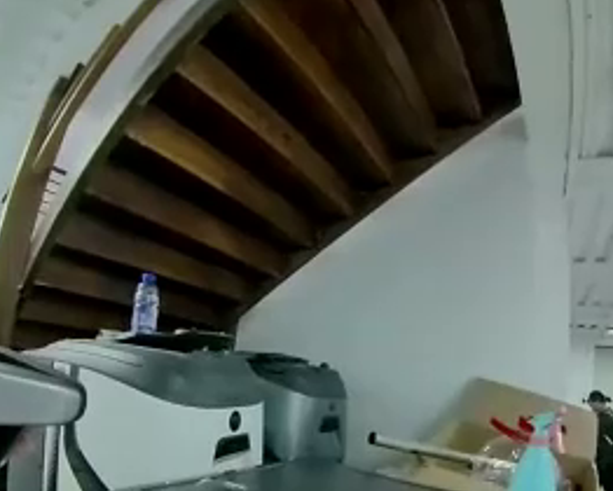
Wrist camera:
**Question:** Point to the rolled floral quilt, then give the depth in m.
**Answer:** rolled floral quilt not found

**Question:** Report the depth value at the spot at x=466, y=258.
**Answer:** 1.69 m

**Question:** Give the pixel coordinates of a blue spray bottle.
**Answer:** x=532, y=473

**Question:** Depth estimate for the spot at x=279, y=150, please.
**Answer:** 1.51 m

